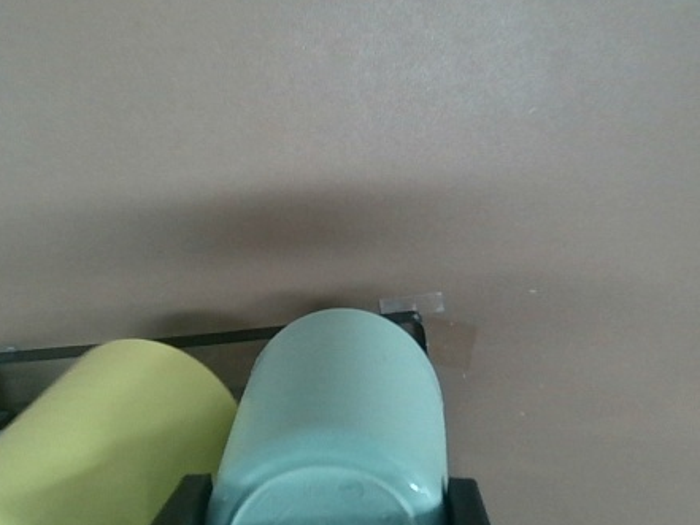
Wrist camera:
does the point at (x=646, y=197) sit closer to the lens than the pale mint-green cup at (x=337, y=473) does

no

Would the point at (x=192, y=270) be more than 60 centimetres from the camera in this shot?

no

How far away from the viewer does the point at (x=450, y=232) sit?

approx. 28.5 centimetres

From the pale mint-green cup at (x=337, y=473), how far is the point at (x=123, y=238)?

approx. 19.5 centimetres

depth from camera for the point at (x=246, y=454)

approx. 14.1 centimetres

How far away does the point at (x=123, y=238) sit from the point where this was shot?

approx. 29.0 centimetres

